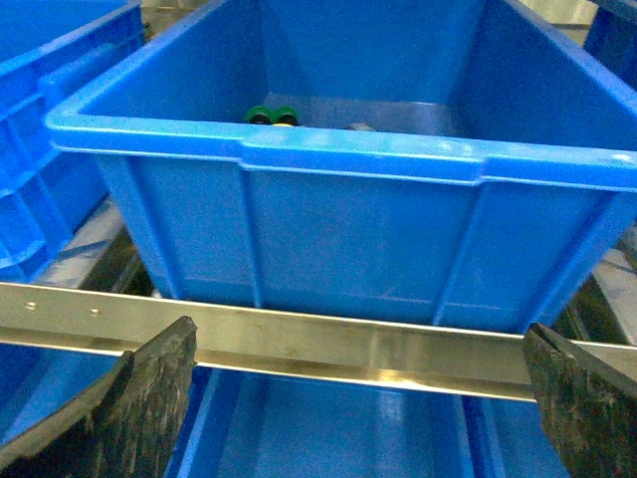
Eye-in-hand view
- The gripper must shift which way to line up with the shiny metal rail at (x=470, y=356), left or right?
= right
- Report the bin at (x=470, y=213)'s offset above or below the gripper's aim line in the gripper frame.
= down: 2.3 centimeters
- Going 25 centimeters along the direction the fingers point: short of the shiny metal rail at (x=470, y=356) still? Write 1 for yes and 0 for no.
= 0
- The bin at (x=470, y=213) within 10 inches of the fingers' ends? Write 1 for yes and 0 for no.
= 1
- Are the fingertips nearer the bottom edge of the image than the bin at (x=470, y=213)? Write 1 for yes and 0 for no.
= 1
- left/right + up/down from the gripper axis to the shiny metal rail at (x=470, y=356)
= right: 9.3 centimeters, down: 12.8 centimeters
